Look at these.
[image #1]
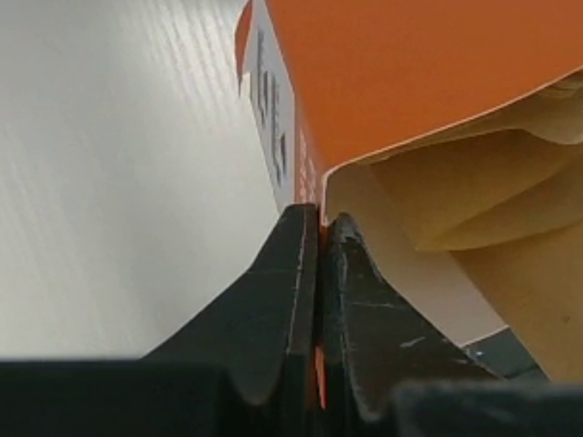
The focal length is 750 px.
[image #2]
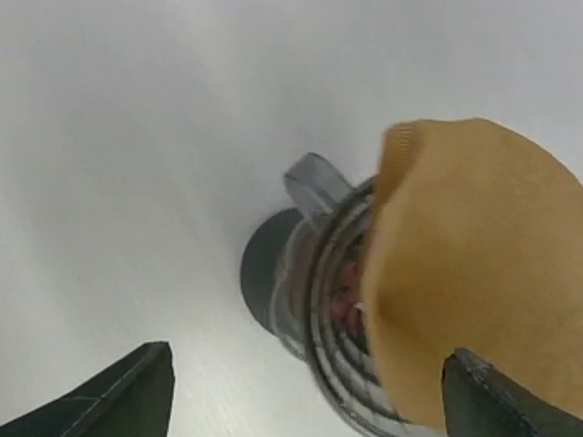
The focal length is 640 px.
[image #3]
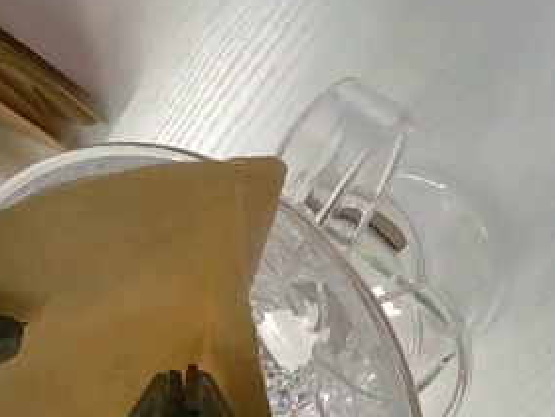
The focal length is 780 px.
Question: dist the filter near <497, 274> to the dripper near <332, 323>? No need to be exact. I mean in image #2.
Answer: 6 cm.

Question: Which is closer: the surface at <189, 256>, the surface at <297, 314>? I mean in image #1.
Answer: The surface at <297, 314>.

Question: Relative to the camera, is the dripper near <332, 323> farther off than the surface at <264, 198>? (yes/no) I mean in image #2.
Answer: No.

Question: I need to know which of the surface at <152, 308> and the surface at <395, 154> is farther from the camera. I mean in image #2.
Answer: The surface at <152, 308>.

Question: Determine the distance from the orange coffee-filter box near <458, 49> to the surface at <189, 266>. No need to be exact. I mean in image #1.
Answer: 23 cm.

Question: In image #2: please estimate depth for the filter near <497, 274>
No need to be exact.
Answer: 23 cm.

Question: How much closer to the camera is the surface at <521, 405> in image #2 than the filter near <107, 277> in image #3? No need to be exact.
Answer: 4 cm.

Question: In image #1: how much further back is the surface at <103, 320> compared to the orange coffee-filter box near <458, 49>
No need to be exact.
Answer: 21 cm.

